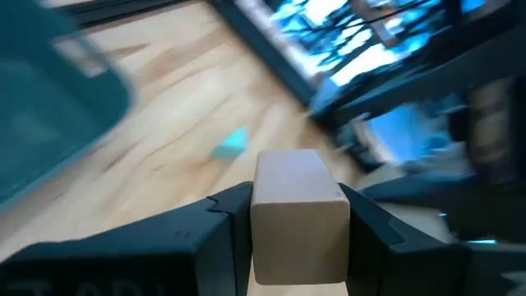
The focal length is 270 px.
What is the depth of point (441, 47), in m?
0.142
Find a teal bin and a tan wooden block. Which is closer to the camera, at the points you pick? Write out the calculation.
Teal bin: at (64, 93), depth ~ 26.4 cm
Tan wooden block: at (300, 210), depth ~ 7.7 cm
Comparison: 7.7 < 26.4
Closer to the camera: tan wooden block
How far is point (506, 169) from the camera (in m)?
0.135
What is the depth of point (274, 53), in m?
0.572
